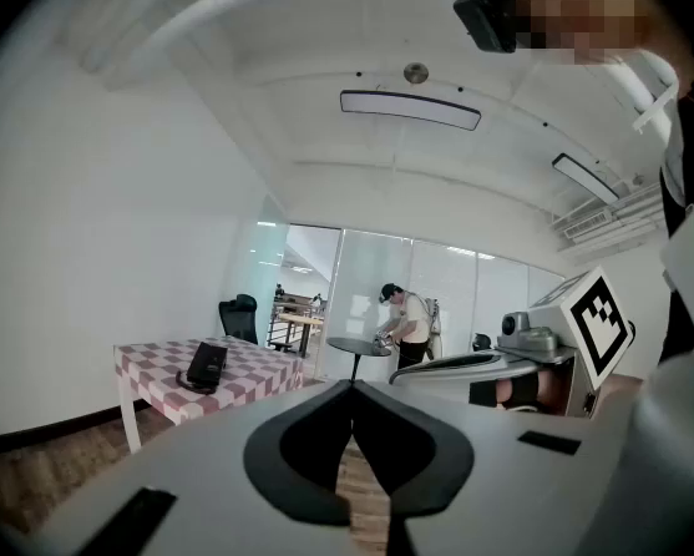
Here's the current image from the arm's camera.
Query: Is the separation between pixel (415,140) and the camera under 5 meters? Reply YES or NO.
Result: YES
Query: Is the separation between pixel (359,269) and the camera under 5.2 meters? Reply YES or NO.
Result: YES
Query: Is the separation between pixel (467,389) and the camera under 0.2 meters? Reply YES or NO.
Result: YES
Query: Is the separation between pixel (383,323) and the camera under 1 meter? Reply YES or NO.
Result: NO
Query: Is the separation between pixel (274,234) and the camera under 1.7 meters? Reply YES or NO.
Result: NO
